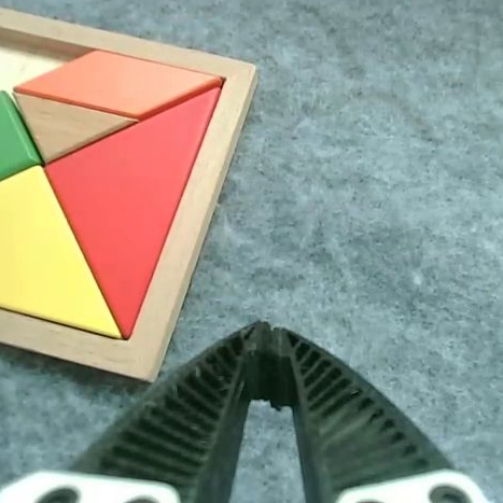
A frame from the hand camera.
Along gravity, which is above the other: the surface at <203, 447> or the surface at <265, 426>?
the surface at <203, 447>
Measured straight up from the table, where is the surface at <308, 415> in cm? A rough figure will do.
roughly 6 centimeters
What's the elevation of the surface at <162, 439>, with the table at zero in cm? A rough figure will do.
roughly 6 centimeters
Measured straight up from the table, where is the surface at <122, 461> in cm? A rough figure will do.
roughly 7 centimeters
